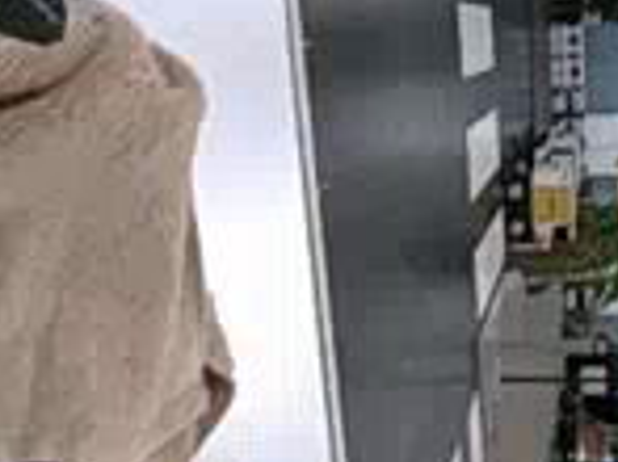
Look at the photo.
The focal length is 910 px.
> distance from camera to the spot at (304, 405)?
around 68.2 centimeters
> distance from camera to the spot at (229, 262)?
around 57.4 centimeters
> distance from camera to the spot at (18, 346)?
around 31.2 centimeters
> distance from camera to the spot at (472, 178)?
around 689.0 centimeters
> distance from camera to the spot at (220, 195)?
around 56.4 centimeters
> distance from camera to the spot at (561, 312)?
around 981.6 centimeters
